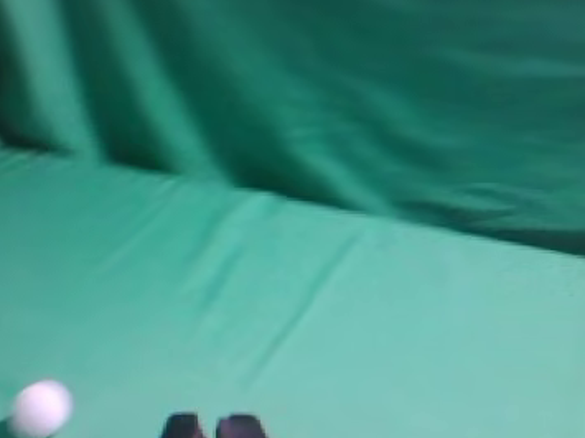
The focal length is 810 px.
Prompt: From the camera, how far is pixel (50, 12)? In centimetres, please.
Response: 94.4

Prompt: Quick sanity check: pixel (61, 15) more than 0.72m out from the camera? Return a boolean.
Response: True

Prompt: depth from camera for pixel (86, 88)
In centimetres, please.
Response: 97.6

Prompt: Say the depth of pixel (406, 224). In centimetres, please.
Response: 82.7

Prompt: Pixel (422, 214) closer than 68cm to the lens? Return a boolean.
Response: False

